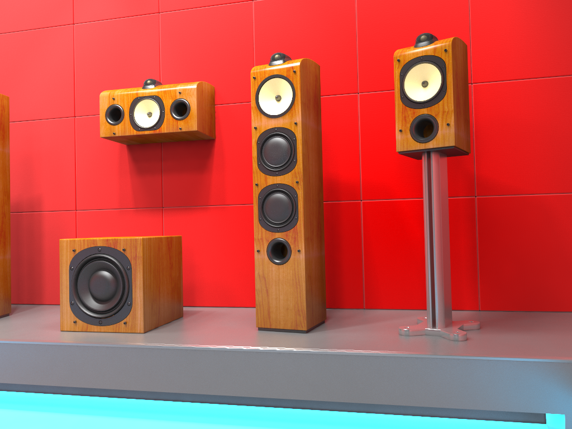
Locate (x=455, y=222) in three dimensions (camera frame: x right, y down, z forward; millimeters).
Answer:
(750, 33, 2193)

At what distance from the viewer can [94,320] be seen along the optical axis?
190cm

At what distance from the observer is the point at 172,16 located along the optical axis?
99.4 inches

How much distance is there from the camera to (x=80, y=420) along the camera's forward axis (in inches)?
65.7

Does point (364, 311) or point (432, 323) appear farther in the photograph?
point (364, 311)

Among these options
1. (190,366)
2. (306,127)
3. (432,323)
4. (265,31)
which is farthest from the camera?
(265,31)

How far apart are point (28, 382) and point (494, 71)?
2.24 m

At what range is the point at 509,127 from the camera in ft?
7.06

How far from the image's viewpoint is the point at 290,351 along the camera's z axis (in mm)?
1545

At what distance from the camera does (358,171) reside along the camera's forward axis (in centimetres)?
229

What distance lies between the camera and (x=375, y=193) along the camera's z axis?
2.28 m

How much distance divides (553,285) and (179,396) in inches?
63.0

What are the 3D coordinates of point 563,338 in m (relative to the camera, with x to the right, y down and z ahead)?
(0.91, 0.41, 1.62)

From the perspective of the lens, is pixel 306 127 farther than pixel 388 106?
No

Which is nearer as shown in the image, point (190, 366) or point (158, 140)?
point (190, 366)

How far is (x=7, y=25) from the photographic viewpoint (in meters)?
2.75

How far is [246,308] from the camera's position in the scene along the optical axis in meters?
2.38

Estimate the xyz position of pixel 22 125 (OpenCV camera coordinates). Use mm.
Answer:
(-1443, -485, 2713)

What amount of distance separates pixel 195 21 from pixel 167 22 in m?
0.16

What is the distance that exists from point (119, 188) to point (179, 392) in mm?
1295

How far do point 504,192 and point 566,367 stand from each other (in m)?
0.95

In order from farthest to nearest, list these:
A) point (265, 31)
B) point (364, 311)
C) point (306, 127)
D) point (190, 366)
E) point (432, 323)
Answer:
point (265, 31) > point (364, 311) > point (306, 127) > point (432, 323) > point (190, 366)

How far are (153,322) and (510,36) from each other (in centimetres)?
193
